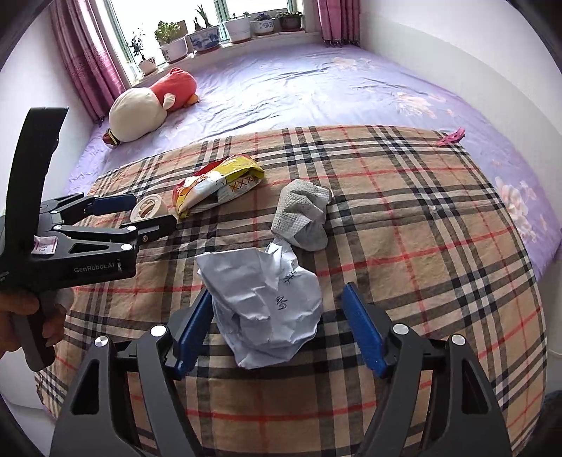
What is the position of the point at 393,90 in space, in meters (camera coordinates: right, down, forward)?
(0.542, -0.672, 0.766)

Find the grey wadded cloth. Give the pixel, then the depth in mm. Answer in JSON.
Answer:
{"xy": [304, 214], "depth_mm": 137}

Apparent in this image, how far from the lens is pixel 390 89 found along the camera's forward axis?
776mm

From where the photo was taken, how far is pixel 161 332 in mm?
69

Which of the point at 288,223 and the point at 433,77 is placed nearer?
the point at 288,223

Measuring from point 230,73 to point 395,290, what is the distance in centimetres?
141.4

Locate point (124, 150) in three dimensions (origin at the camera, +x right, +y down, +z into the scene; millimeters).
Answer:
(-738, -381, 774)

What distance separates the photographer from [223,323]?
0.096m

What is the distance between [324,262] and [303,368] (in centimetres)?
6.8

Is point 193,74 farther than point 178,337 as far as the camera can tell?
Yes

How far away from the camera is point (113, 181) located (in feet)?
0.815

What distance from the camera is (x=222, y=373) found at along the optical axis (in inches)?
4.09

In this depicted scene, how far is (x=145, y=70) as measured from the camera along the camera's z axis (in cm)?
103.0

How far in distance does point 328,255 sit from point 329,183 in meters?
0.068

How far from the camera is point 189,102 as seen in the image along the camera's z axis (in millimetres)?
871

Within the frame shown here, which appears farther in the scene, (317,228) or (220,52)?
(220,52)

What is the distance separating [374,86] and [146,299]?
114.0 centimetres

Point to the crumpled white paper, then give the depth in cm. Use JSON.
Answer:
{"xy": [267, 302], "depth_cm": 9.3}

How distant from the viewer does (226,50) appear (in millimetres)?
1102

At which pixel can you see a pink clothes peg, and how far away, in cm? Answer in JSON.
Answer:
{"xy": [451, 137], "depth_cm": 20.5}
